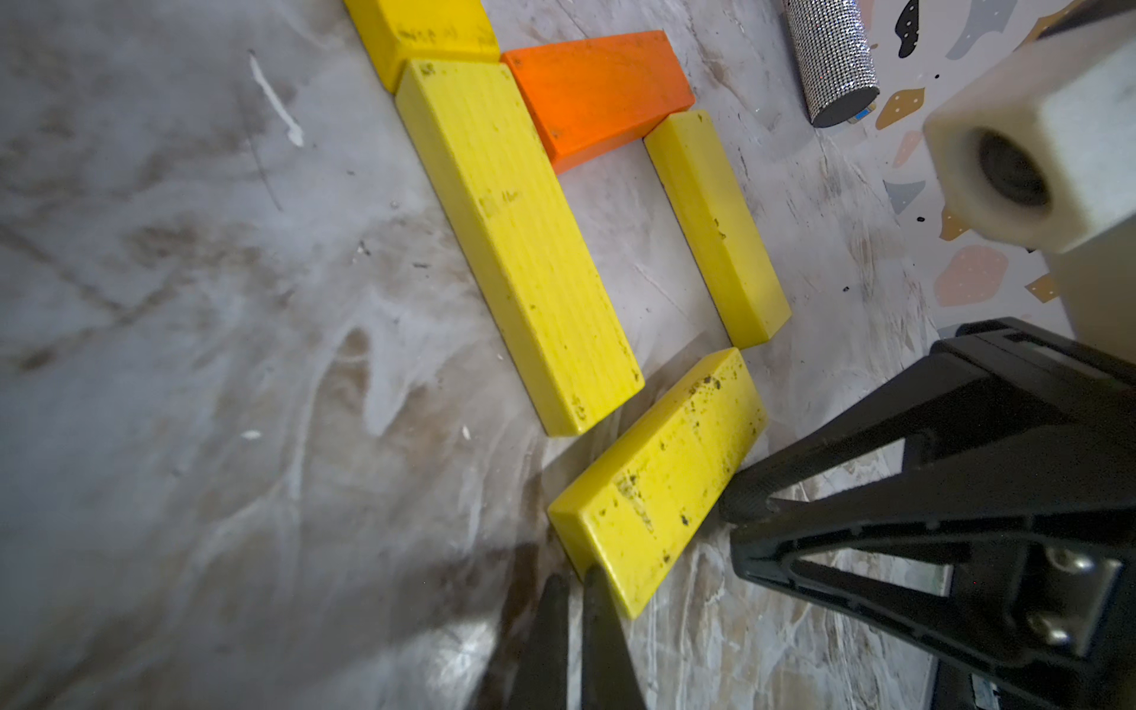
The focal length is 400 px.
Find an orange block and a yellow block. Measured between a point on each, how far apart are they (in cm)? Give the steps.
Orange block: pixel (601, 90), depth ≈ 12.4 cm
Yellow block: pixel (684, 146), depth ≈ 14.7 cm
Gap across the image ≈ 3.3 cm
Depth gap = 14.7 − 12.4 = 2.3 cm
Straight-line distance = √(gap across the image² + depth gap²) = √(3.3² + 2.3²) = 4.0 cm
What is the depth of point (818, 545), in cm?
10.7
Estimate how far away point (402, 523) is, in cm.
8.2
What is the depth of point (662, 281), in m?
0.148
